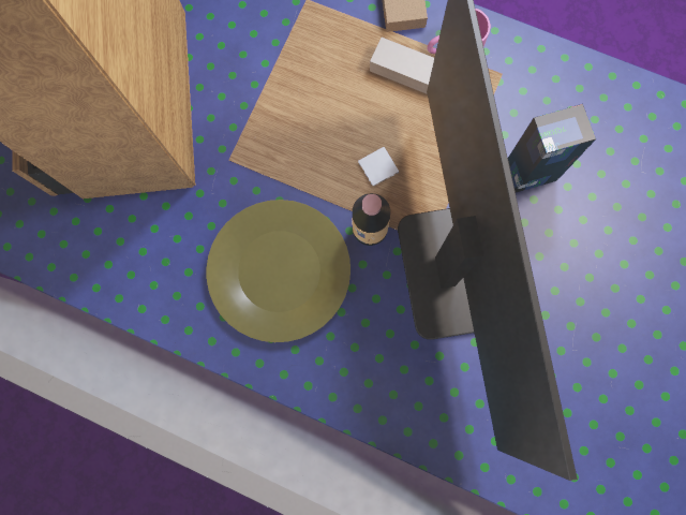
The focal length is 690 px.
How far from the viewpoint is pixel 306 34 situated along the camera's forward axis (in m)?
1.280

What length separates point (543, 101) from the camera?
124.7 centimetres

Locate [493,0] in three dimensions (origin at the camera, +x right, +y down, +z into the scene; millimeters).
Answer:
(461, -786, 2107)

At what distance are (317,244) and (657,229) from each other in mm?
590

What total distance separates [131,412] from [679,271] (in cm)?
96.3

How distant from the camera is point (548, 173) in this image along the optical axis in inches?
44.88

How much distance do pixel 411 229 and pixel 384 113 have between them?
0.223m

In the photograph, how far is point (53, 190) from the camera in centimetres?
120.2

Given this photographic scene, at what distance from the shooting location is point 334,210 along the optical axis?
121.6cm

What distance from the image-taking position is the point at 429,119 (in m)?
1.242

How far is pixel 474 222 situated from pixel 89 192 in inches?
27.01

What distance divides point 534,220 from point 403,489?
0.519 metres

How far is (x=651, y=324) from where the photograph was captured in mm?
1166

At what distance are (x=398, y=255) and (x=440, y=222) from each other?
9.3 cm

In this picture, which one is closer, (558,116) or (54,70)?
(54,70)

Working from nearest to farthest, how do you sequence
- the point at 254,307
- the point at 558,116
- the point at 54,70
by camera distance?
the point at 54,70, the point at 558,116, the point at 254,307

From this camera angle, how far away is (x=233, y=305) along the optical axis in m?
1.176

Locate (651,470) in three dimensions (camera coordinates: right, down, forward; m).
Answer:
(0.500, 0.346, 1.121)

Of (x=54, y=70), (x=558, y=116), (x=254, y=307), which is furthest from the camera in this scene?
(x=254, y=307)

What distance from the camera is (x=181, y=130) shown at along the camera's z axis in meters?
1.163

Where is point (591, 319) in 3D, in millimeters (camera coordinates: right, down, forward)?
(421, 105, 1170)

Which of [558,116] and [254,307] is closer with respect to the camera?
[558,116]

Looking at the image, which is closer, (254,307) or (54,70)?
(54,70)
